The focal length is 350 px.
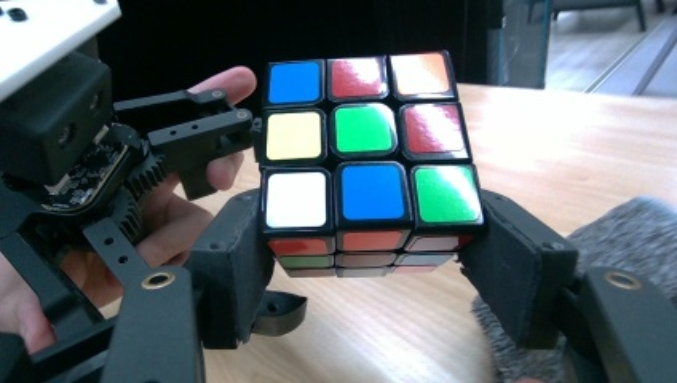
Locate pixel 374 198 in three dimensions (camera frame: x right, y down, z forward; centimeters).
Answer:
(0.9, 0.2, 8.2)

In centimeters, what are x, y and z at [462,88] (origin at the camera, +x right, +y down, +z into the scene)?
(18.6, -15.3, 51.7)

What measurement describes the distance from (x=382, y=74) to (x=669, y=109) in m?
0.413

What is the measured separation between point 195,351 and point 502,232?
0.066 metres

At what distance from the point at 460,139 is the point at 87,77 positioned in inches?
5.17

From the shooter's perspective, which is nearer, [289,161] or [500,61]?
[289,161]

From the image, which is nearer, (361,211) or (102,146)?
(361,211)

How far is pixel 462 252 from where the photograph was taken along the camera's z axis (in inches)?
3.76

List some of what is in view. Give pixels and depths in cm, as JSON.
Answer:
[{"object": "puzzle cube", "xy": [363, 165], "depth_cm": 8.5}]

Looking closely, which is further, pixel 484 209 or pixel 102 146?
pixel 102 146

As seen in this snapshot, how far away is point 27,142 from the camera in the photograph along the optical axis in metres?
0.111

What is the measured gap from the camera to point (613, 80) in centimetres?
181.3

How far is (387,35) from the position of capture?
1388 mm

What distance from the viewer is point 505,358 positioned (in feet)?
0.501

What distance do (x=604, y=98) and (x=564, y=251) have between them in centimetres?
44.2

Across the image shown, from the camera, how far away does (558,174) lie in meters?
0.302

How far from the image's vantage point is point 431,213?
8.1 centimetres

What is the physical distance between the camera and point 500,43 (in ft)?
4.678
